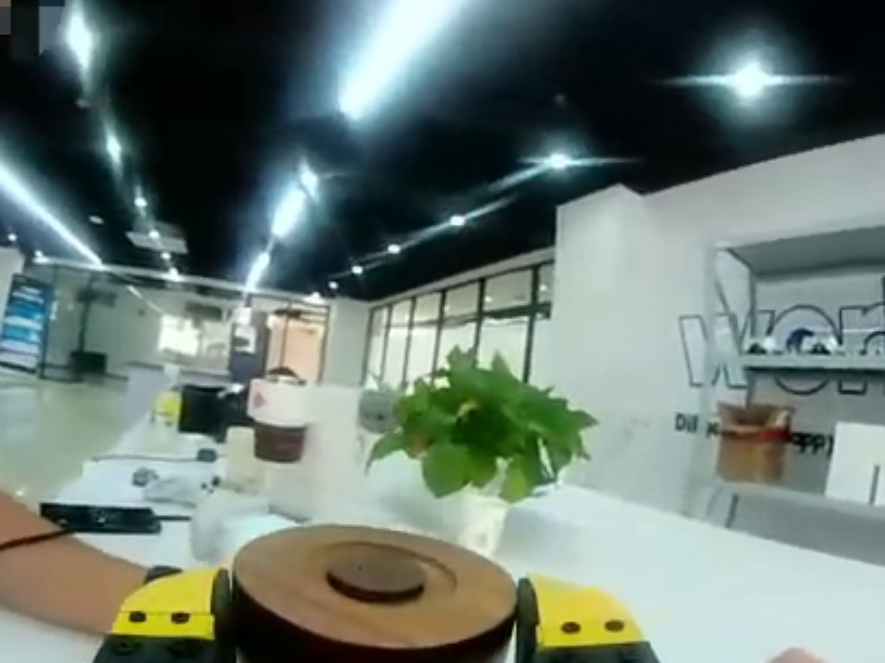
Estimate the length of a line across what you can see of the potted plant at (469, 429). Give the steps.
True span ≈ 27.4 cm
Edges: (417, 381), (535, 490)
Span in pixels = √((535 - 417)² + (490 - 381)²) = 161 px
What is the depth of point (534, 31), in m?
1.904
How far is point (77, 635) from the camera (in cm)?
24.1
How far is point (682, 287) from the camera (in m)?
2.549
